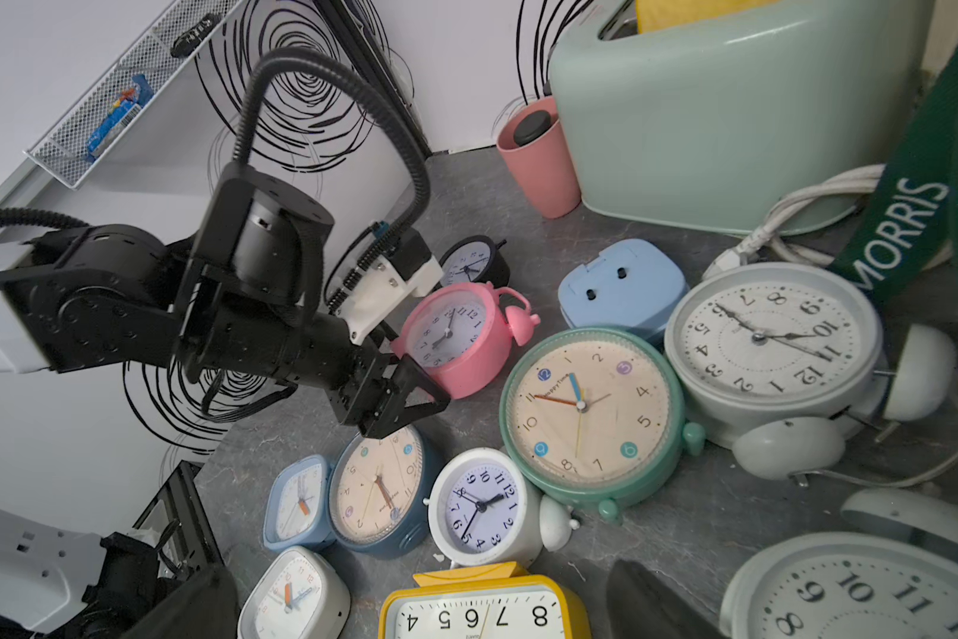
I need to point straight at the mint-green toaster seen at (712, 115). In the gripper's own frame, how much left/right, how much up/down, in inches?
It's 7.9 in right and 4.1 in up in the gripper's frame.
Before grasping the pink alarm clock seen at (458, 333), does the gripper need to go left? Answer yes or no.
no
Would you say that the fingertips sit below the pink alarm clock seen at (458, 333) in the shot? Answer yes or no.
Yes.
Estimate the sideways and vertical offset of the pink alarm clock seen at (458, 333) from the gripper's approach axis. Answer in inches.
Aligning the claw with the pink alarm clock seen at (458, 333) in the tool frame takes 1.3 in right and 2.5 in down.
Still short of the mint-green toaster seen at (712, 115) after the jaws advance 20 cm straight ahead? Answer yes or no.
yes
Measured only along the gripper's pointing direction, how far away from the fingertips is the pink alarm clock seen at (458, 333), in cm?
Around 28.4 cm to go.
